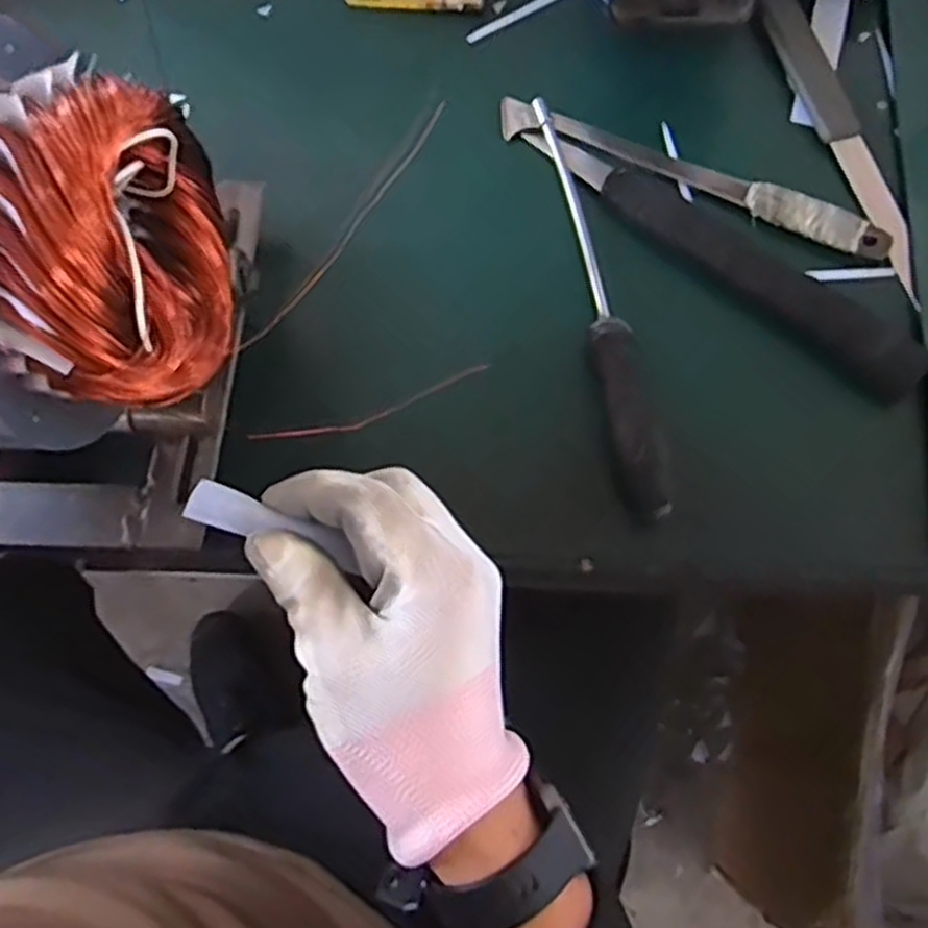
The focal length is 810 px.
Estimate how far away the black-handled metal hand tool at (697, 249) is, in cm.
43.4
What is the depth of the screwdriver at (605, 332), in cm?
43.0
